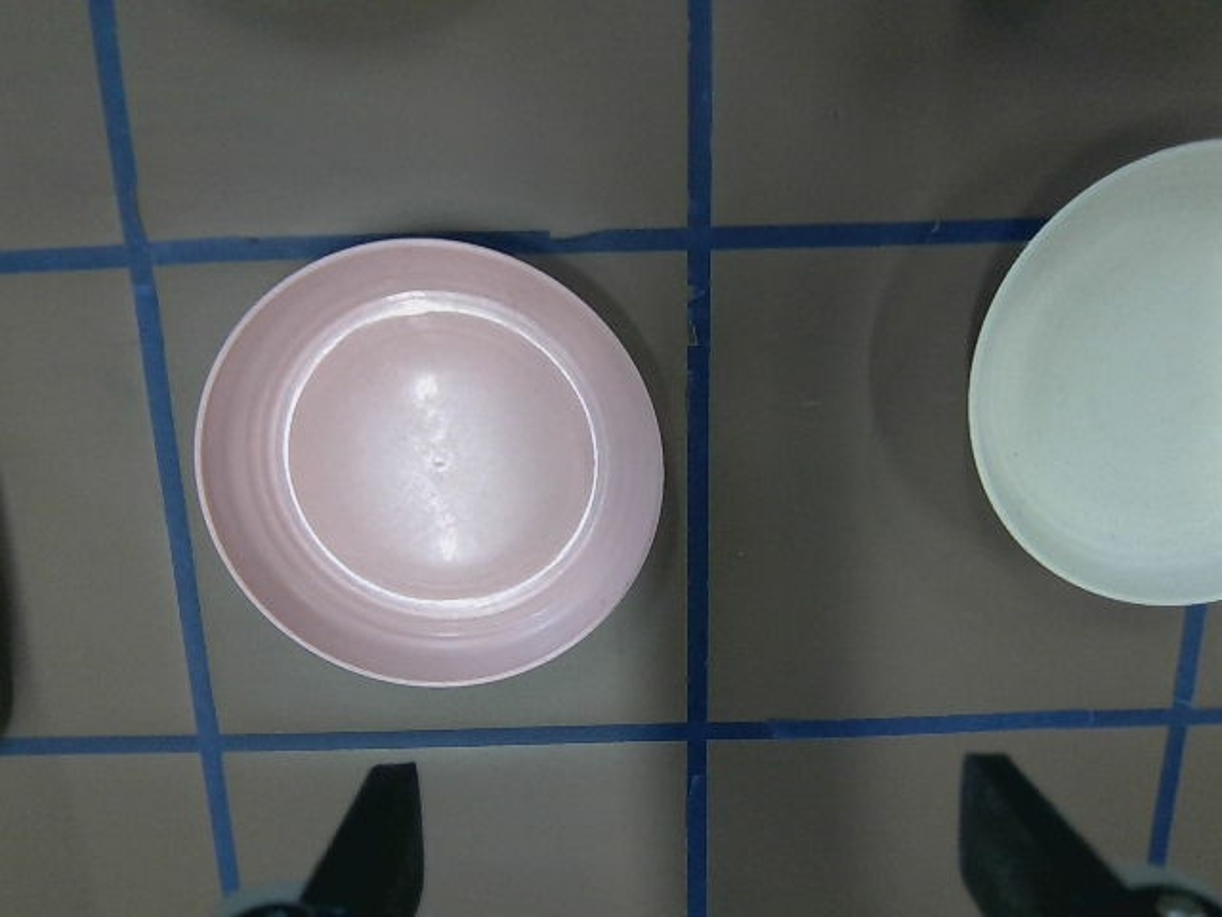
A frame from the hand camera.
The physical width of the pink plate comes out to twenty centimetres.
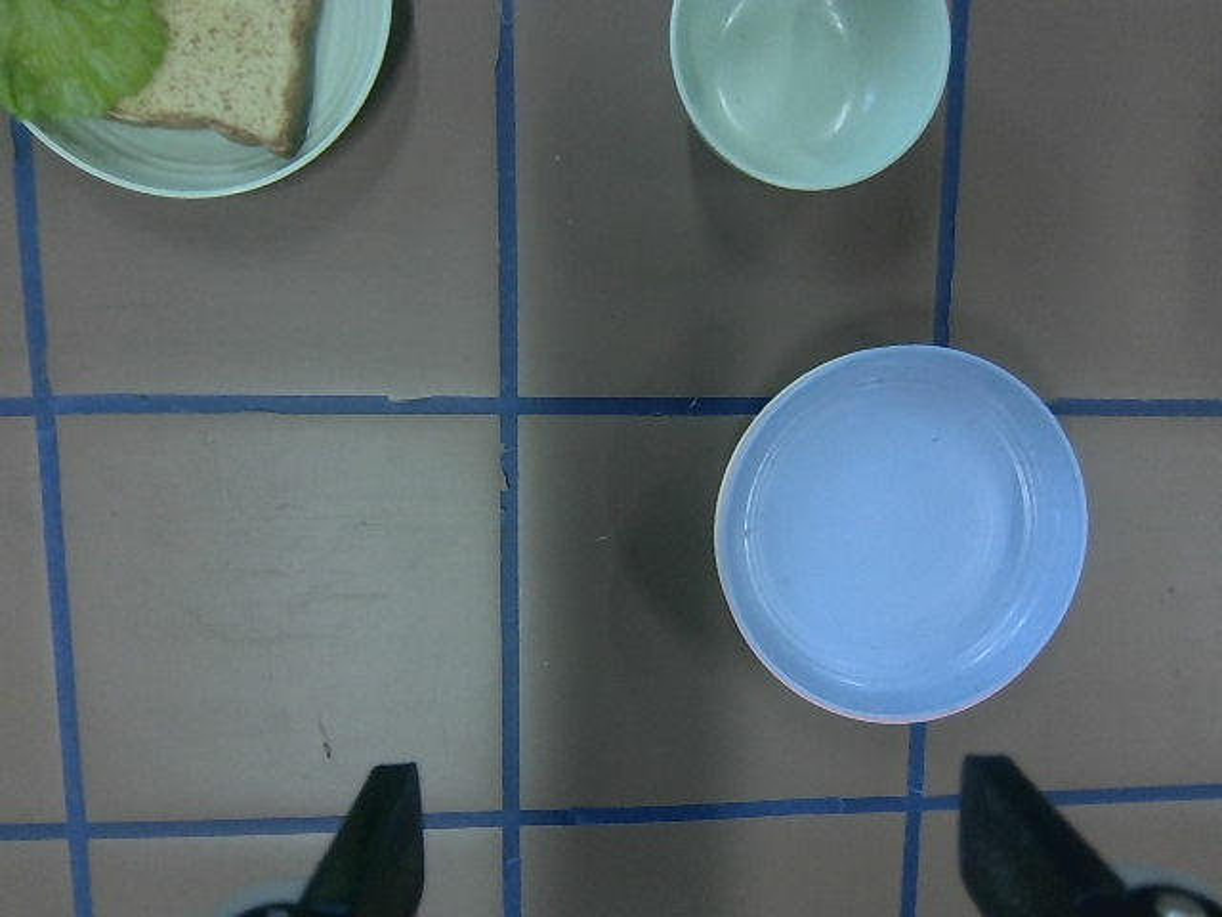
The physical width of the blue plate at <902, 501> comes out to twenty centimetres.
